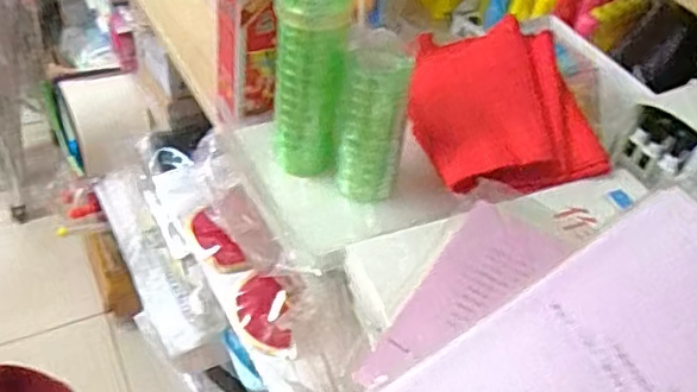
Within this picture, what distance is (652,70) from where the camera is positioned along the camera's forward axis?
0.699m

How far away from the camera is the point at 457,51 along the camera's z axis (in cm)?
66.3

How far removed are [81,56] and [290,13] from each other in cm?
114.4

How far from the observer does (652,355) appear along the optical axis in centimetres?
28.0

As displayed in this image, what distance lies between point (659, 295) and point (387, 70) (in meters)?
0.284

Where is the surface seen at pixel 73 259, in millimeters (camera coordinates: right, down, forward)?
(-760, 176, 1861)

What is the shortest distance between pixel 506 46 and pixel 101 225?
107.7 cm

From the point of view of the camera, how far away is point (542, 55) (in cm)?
63.4

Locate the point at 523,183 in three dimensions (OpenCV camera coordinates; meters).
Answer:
(0.139, -0.010, 0.535)

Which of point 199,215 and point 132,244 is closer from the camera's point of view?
point 199,215

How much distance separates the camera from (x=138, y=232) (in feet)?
3.591

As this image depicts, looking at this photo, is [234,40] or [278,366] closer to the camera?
[234,40]

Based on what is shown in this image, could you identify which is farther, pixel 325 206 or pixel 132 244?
pixel 132 244

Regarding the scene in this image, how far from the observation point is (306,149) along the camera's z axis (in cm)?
57.8

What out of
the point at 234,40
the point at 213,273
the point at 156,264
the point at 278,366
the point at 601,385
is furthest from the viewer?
the point at 156,264

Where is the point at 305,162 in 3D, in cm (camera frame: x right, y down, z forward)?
(-3.8, -3.0, 59.0)

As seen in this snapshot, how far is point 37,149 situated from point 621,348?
7.194ft

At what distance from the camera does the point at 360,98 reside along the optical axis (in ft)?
1.716

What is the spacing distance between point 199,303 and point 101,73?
1.731 ft

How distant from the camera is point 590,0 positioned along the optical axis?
2.647ft

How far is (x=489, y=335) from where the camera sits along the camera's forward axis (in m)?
0.281

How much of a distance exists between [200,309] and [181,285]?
0.169ft

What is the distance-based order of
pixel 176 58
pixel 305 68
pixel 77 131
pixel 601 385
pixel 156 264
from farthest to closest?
pixel 77 131
pixel 156 264
pixel 176 58
pixel 305 68
pixel 601 385
